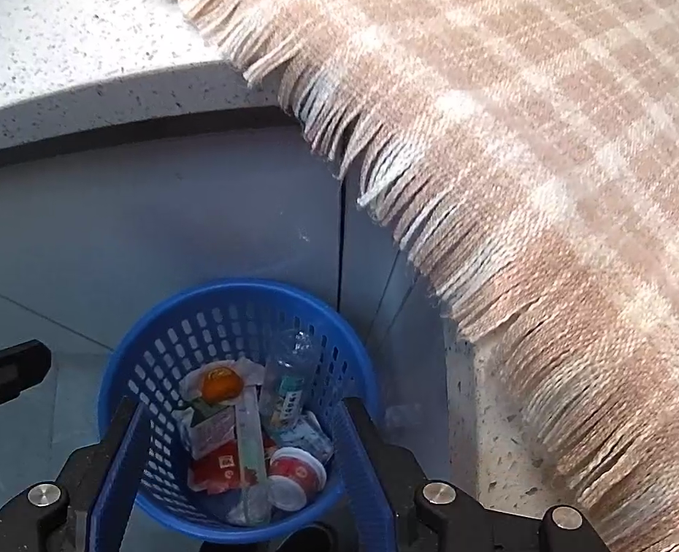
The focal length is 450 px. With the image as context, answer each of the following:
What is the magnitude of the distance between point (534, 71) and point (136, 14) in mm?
170

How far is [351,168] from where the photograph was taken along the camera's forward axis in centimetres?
13.8

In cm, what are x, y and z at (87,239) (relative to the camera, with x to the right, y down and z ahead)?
(-20.6, -3.2, 33.1)

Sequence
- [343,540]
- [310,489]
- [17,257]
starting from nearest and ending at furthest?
[17,257] → [310,489] → [343,540]

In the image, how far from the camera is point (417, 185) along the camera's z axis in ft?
0.404

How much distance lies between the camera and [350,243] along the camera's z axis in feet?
1.207

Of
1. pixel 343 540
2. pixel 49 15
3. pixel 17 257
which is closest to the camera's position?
pixel 49 15

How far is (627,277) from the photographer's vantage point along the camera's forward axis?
10.1 centimetres

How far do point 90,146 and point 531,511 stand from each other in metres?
0.257

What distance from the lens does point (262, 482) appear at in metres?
0.457

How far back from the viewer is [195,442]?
49.6cm

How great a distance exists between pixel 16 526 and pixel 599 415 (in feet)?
0.403

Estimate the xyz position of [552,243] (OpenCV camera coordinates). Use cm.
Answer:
(5.5, -0.8, 10.6)

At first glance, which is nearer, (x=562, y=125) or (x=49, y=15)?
(x=562, y=125)

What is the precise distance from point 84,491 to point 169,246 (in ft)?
1.014

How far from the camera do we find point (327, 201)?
0.990ft

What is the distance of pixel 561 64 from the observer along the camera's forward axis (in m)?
0.145

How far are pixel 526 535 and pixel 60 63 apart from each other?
0.764ft

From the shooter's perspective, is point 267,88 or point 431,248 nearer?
point 431,248

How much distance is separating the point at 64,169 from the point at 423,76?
0.219 metres

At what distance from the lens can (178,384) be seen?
48.5 cm

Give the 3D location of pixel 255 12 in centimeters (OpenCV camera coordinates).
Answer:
(-2.6, -9.8, 14.5)

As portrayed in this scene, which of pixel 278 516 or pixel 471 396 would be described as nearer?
pixel 471 396
